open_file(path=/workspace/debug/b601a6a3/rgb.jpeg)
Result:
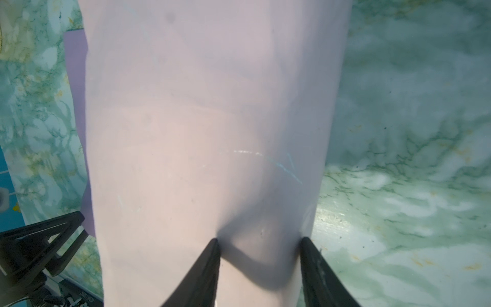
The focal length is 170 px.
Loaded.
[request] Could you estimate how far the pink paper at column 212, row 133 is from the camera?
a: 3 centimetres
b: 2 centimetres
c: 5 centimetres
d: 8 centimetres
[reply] d: 8 centimetres
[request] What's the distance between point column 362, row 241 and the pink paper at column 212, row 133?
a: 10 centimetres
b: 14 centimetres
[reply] b: 14 centimetres
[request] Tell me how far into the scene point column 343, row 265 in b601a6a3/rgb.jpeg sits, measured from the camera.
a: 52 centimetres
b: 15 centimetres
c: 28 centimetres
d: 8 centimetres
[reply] b: 15 centimetres
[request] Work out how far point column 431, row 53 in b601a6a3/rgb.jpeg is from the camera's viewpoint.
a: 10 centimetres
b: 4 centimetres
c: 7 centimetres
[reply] a: 10 centimetres
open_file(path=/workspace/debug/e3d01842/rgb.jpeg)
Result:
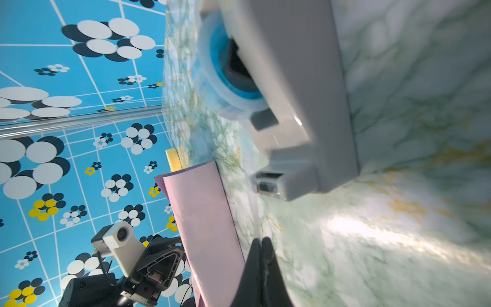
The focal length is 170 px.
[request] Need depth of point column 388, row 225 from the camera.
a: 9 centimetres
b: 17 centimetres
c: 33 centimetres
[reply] a: 9 centimetres
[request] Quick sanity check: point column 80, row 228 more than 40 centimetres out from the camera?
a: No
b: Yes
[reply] b: Yes
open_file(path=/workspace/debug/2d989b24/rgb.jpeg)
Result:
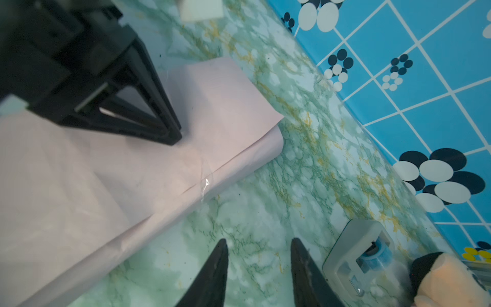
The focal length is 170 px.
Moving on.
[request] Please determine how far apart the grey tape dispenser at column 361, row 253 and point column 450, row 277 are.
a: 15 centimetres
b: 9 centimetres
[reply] a: 15 centimetres
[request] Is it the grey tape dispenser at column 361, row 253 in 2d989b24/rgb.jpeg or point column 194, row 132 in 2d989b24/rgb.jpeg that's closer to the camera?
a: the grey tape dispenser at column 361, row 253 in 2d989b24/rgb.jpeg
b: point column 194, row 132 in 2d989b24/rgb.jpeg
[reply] b: point column 194, row 132 in 2d989b24/rgb.jpeg
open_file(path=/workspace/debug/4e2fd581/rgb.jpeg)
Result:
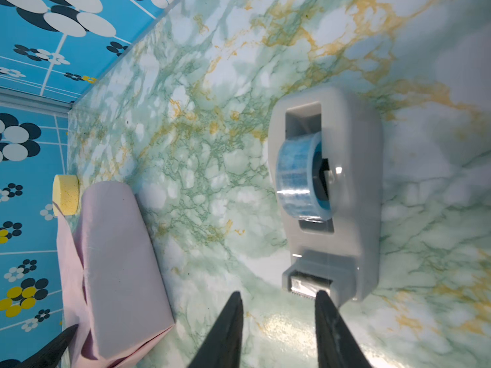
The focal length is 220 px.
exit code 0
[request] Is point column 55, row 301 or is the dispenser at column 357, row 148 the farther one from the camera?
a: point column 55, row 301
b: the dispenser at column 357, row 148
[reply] a: point column 55, row 301
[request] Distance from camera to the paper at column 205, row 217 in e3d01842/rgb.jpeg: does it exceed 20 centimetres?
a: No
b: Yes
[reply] b: Yes
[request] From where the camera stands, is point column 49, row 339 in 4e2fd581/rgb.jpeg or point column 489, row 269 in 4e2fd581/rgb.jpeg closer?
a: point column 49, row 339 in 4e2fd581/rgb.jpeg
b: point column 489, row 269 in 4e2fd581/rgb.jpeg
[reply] b: point column 489, row 269 in 4e2fd581/rgb.jpeg
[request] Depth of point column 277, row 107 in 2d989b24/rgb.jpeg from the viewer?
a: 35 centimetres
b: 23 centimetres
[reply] a: 35 centimetres
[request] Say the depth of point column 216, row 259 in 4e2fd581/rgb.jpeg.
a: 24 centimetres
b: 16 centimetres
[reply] a: 24 centimetres
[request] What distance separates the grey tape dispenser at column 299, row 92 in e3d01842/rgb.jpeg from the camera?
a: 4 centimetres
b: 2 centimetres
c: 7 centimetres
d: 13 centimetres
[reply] c: 7 centimetres
